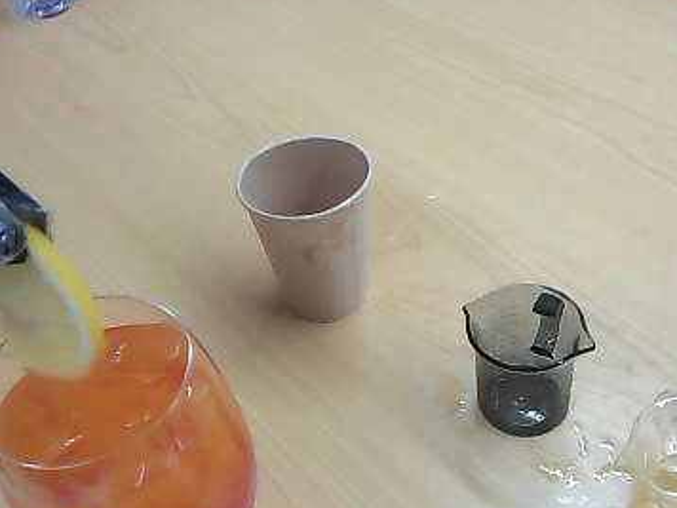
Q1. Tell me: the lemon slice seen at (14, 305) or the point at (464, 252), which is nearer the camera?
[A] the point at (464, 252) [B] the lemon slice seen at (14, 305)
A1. B

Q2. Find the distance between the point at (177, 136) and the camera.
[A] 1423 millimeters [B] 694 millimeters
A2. B

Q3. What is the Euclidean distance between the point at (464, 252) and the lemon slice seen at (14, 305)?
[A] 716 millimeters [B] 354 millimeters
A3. B

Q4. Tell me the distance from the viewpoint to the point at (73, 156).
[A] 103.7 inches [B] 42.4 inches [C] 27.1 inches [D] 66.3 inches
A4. C

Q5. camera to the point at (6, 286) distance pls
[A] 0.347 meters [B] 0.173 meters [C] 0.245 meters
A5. C

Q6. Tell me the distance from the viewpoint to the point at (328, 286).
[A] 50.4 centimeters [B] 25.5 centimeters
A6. A

